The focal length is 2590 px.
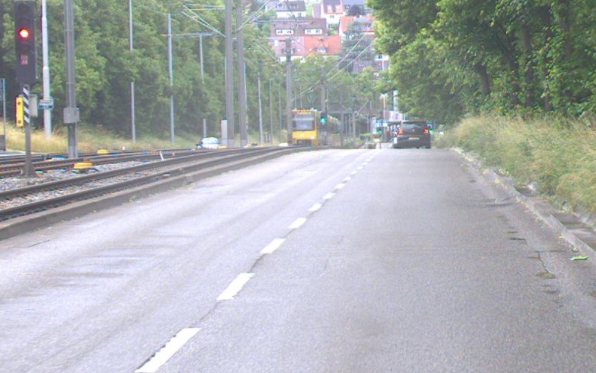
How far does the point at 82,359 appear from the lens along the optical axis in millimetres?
15624

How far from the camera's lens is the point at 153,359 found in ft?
51.0

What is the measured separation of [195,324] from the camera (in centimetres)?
1836

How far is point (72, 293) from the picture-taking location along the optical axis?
21659 millimetres
